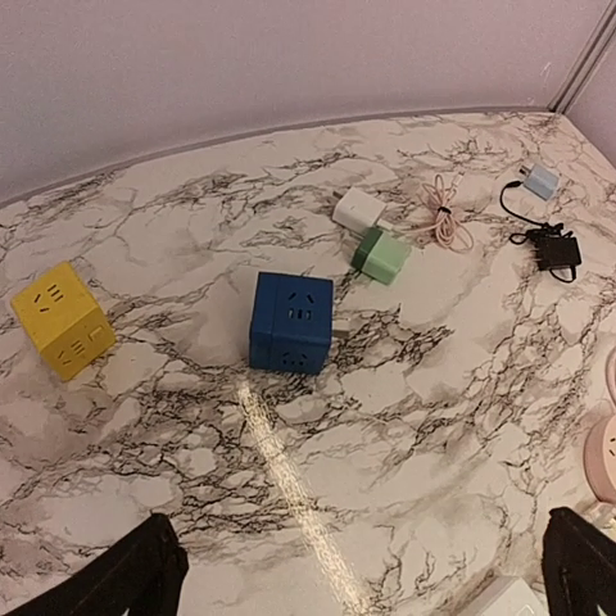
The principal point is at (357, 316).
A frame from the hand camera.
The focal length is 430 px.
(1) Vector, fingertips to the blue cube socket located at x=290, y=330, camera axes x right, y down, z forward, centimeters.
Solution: -4.8, -4.3, 21.3
